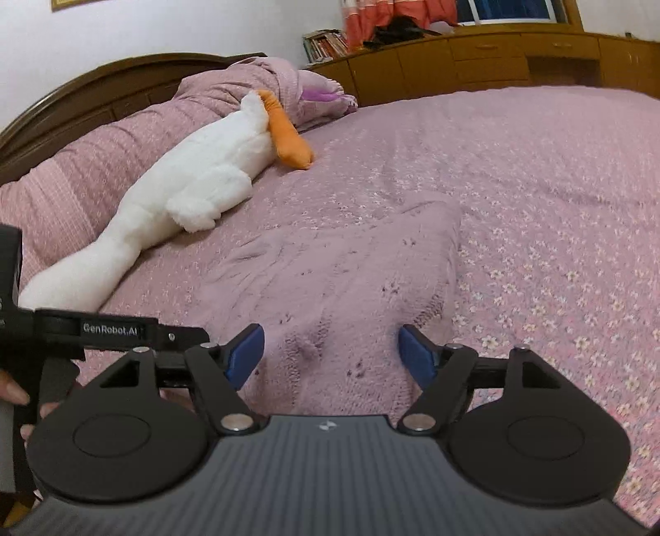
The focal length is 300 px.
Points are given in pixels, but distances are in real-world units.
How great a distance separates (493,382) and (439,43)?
231.9 centimetres

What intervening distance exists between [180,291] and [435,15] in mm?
2612

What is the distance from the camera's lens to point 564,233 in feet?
0.80

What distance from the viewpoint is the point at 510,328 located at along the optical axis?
18.4cm

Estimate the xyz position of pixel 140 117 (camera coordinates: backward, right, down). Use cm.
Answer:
(-68.7, -54.2, -40.1)

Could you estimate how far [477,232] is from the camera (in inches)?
11.92

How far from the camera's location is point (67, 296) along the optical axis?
1.200 ft

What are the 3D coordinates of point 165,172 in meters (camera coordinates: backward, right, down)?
(-0.571, -0.351, -0.183)

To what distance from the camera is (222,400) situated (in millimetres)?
63

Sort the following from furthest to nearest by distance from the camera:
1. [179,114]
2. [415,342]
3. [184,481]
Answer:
[179,114]
[415,342]
[184,481]

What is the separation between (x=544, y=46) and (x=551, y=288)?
225.2 cm

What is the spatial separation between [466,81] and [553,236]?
206.7cm

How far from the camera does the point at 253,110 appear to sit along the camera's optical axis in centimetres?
73.9

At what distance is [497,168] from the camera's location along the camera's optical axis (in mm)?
411

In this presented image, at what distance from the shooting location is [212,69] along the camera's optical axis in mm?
1370

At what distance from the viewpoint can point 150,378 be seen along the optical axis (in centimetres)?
6.8

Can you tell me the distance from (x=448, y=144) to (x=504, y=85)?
1741 mm

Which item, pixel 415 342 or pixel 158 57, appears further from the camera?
pixel 158 57

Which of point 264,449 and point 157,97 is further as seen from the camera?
point 157,97

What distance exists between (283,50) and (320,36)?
0.42 m

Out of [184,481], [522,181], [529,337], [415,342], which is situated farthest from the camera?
[522,181]

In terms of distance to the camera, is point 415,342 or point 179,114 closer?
point 415,342

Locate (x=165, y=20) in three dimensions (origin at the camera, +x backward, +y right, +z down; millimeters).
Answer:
(-1105, -893, -1288)
